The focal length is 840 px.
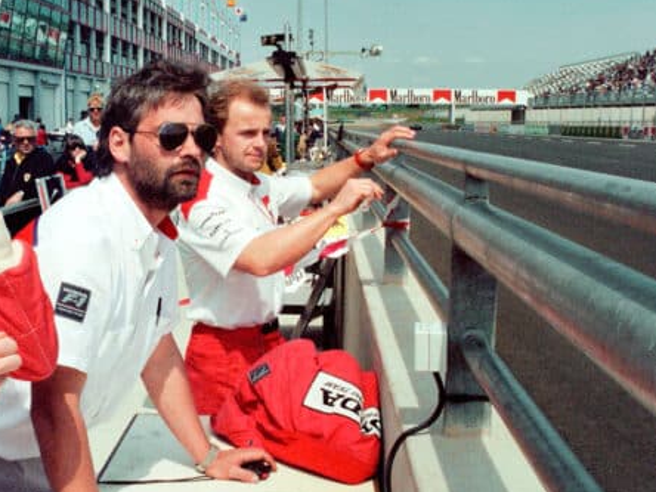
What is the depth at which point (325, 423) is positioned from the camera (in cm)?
257

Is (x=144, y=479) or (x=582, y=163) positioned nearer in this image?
(x=144, y=479)

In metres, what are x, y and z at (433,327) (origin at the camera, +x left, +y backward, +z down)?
(-0.26, -2.13, 0.20)

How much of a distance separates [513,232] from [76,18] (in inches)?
2181

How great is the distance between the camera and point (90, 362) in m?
2.10

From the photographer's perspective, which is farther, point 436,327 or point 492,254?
point 436,327

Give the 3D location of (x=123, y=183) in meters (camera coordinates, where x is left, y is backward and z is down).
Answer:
(0.61, -2.46, -0.19)

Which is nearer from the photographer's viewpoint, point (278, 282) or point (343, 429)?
point (343, 429)

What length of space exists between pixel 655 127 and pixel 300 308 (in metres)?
50.5

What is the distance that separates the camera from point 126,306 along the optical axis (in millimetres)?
2206

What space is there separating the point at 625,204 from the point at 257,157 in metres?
2.98

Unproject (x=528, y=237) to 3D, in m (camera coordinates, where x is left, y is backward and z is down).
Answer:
(-0.34, -1.48, -0.02)

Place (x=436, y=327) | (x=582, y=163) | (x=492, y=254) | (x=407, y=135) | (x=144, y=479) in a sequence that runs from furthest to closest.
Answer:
(x=582, y=163), (x=407, y=135), (x=144, y=479), (x=436, y=327), (x=492, y=254)

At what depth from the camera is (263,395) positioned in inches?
106

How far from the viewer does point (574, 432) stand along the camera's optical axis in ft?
17.3

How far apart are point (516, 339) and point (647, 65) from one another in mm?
75095

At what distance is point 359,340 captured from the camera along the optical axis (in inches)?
162

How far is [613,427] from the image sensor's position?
18.0 feet

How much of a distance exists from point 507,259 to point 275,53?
1172cm

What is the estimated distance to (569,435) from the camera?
519 cm

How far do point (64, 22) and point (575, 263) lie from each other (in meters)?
50.4

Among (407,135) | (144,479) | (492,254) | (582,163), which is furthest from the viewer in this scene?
(582,163)

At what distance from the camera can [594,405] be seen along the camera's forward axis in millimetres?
5883
